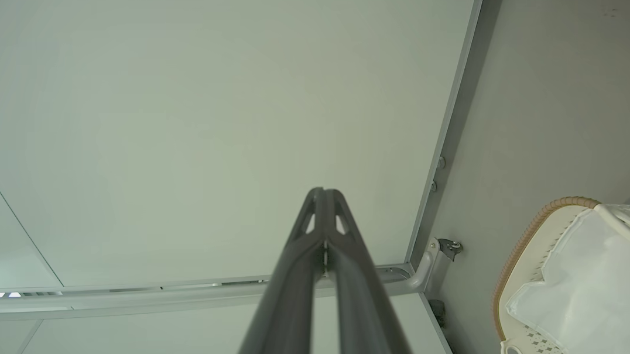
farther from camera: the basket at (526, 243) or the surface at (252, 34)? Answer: the surface at (252, 34)
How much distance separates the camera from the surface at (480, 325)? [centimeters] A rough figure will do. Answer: 74 centimetres
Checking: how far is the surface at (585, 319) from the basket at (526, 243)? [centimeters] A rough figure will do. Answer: 15 centimetres
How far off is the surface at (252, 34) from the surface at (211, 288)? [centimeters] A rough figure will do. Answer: 73 centimetres
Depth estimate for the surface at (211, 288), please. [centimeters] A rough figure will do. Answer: 89 centimetres
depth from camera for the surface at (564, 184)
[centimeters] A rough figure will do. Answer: 50 centimetres
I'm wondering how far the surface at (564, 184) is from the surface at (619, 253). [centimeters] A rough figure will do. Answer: 16 centimetres
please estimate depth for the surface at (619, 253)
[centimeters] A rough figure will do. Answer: 37 centimetres
